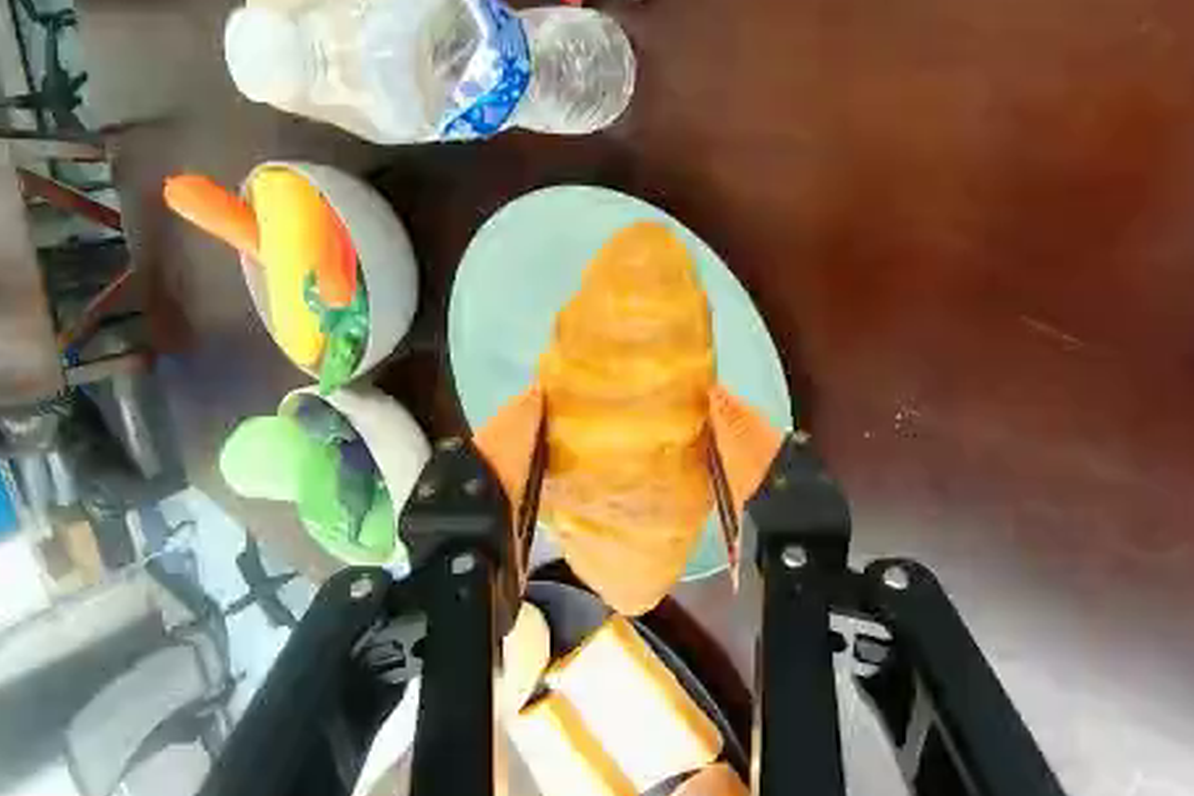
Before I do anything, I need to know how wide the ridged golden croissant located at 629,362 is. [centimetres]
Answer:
Around 5 centimeters, I'd say.
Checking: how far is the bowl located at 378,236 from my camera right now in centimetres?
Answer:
Maybe 42 centimeters.
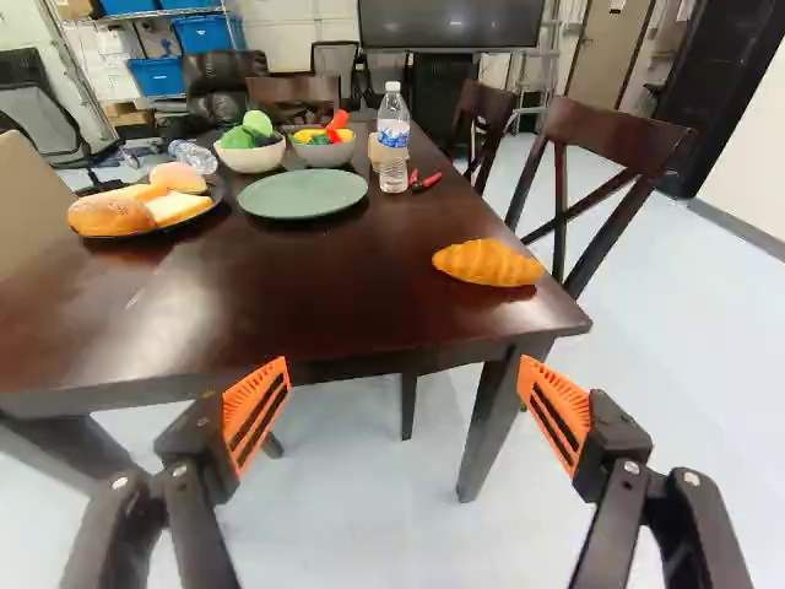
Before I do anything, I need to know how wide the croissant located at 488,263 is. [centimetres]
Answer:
Around 6 centimeters, I'd say.
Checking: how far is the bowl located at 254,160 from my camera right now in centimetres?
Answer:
Maybe 68 centimeters.
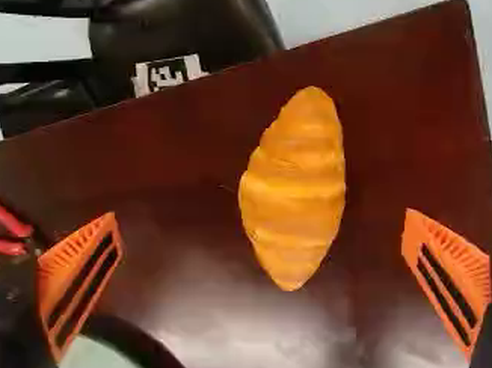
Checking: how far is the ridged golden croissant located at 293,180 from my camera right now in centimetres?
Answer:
Maybe 21 centimeters.
